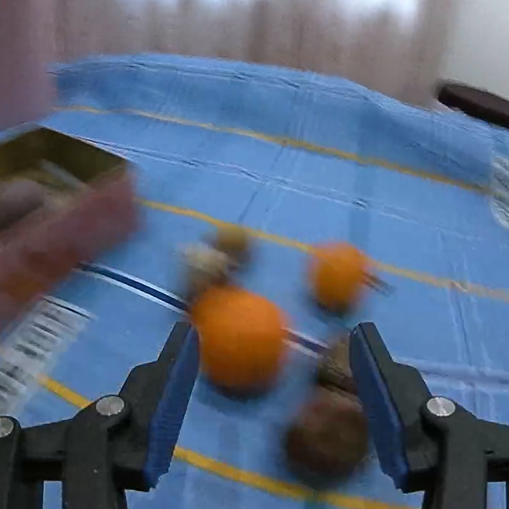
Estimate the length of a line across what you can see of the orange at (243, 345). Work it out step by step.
True span ≈ 5.1 cm
Endpoints: (231, 285), (254, 392)
Apparent span = √((254 − 231)² + (392 − 285)²) = 109 px
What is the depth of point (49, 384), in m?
0.150
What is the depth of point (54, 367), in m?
0.159
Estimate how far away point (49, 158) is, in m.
0.306
